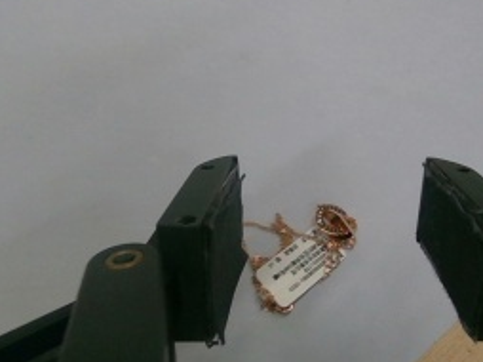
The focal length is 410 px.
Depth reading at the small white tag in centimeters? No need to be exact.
about 14 centimetres
